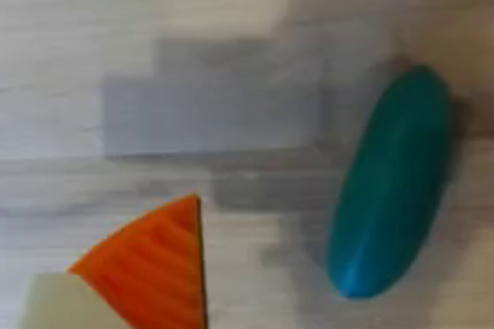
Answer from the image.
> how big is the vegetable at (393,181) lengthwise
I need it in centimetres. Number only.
8.7
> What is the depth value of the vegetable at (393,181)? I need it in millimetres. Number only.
213
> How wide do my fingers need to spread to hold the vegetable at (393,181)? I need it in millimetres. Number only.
32
